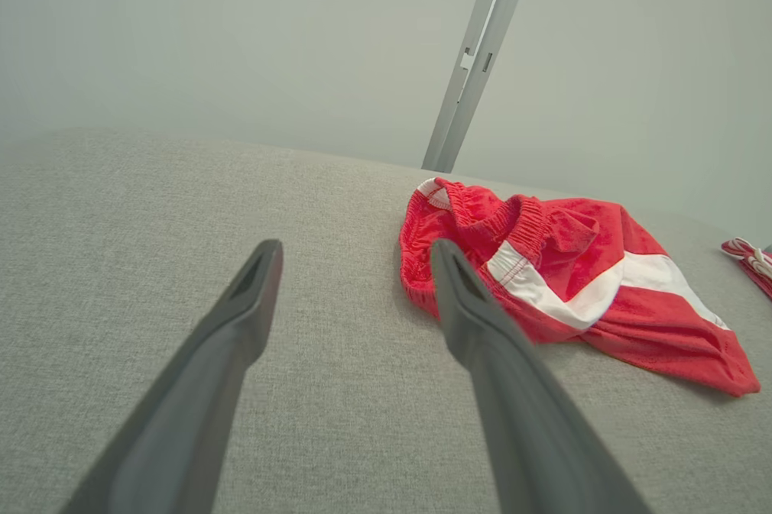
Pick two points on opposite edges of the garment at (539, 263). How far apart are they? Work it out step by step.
Actual size ≈ 26.1 cm
Opposite edges: (402, 227), (708, 309)
Apparent size = √((708 - 402)² + (309 - 227)²) = 317 px
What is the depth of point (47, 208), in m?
0.297
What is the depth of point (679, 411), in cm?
24.8
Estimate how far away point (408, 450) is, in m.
0.200
